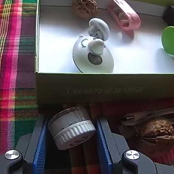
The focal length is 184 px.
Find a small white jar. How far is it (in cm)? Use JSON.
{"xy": [72, 130], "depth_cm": 10.1}
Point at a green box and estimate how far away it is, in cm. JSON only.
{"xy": [131, 87], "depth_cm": 13.0}
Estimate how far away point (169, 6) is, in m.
0.232
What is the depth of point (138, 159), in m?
0.074
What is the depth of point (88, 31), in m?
0.200
